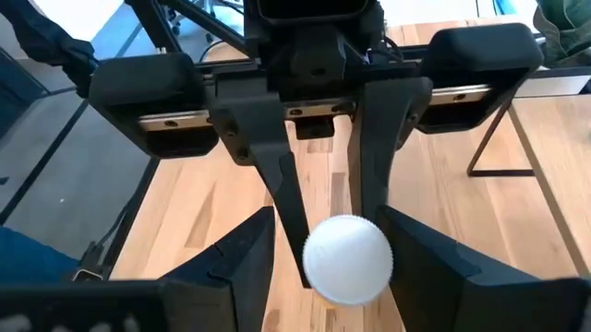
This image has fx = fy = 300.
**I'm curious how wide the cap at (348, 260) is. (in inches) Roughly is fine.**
Roughly 1 in.

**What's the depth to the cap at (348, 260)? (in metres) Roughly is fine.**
Roughly 0.09 m.

